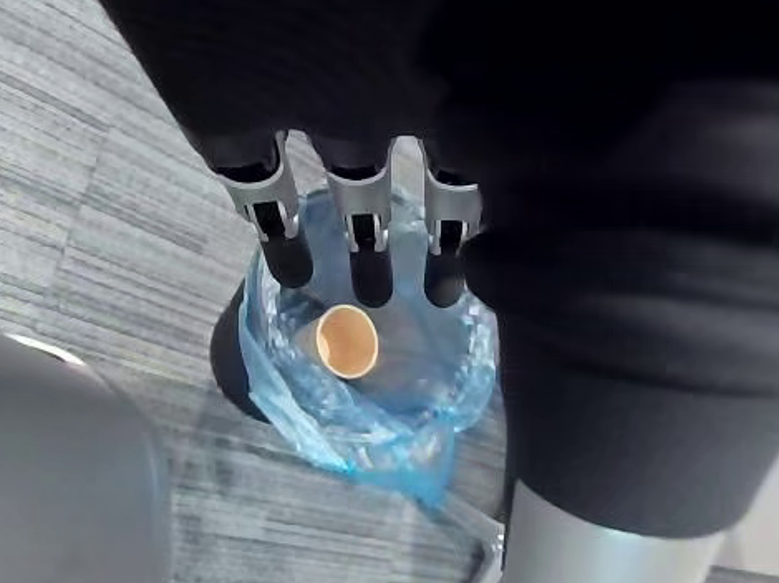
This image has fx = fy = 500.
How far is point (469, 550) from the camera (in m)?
0.790
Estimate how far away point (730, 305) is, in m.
0.054
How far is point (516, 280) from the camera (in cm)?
6.1
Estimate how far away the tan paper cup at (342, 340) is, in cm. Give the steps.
True size ≈ 8.1 cm
Endpoints: (320, 318), (370, 368)
Size in pixels = sqrt((370 - 320)^2 + (368 - 318)^2) = 71 px
Depth = focal length * true size / size in pixels = 500 * 8.1 / 71 = 57.0 cm
